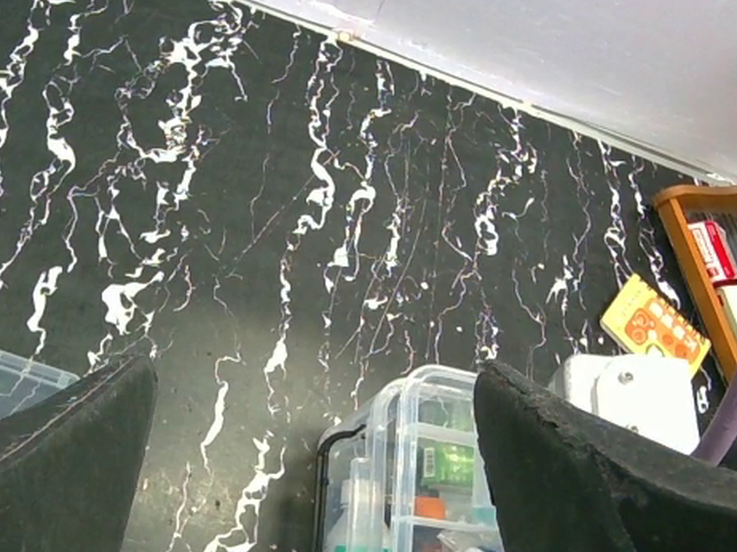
How far back from pixel (24, 157) is pixel (581, 246) along the optical axis? Round it. Something like 8 inches.
Checking: how far is pixel (618, 227) from my camera right now? Round it. It's roughly 27 inches from the lens.
Kindly provide the distance between pixel (581, 246) and pixel (594, 144). Round it. ~6 inches
Let me know the depth of pixel (139, 302). Round it. Maybe 18 inches.
What's the camera depth reading for pixel (128, 122)? Round it. Looks like 20 inches.
dist pixel (618, 227) to pixel (128, 122)? Round it. Roughly 20 inches.
Which is farther away in this picture, pixel (594, 144) or pixel (704, 512)? Pixel (594, 144) sits farther back.
In three-dimensional space, how far apart are pixel (704, 512) and pixel (139, 302)? Round it. It comes to 17 inches.
